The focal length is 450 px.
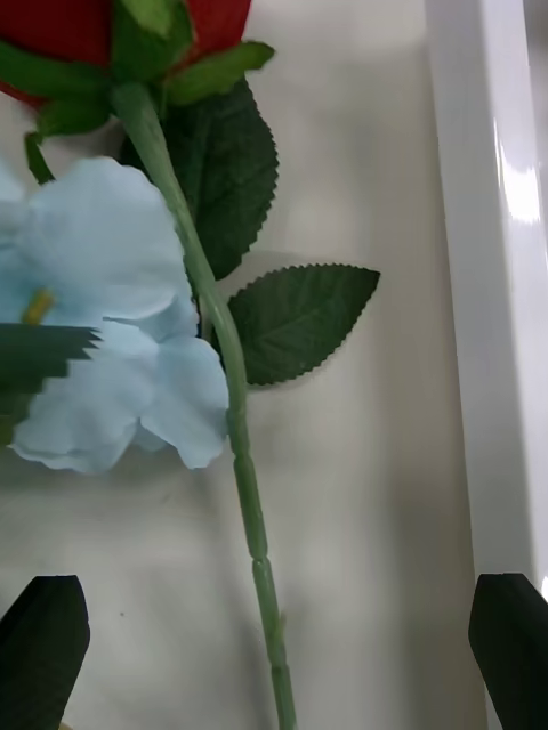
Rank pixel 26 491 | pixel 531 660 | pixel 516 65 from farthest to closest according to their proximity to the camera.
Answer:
pixel 26 491
pixel 516 65
pixel 531 660

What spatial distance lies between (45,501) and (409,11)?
19.0 cm

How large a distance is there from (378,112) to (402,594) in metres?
0.16

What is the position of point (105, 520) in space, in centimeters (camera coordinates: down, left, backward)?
(4.5, 4.8, -13.1)

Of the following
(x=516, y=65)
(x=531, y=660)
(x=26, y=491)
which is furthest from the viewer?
(x=26, y=491)

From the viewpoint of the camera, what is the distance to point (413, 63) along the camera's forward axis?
0.473 feet

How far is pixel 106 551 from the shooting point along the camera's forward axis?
13.1cm

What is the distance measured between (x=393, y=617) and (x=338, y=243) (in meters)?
0.12

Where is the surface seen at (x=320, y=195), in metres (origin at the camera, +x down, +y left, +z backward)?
(-0.054, -0.016, -0.140)

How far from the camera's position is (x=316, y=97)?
13.9cm

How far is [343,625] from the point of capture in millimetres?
143

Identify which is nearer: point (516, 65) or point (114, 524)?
point (516, 65)

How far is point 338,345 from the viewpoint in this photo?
0.459ft

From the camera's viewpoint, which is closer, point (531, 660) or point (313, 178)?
point (531, 660)

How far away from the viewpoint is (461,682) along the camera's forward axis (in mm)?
150

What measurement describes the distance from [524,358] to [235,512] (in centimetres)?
9.1

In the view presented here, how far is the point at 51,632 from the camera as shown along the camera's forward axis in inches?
3.21

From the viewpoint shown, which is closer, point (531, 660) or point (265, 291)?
point (531, 660)

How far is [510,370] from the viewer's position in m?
0.11

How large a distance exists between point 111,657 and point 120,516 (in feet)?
0.14

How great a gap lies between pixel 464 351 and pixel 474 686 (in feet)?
0.39

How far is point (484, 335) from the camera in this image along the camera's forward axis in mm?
116

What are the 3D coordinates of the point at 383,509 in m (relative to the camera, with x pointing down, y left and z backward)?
(0.046, -0.037, -0.145)
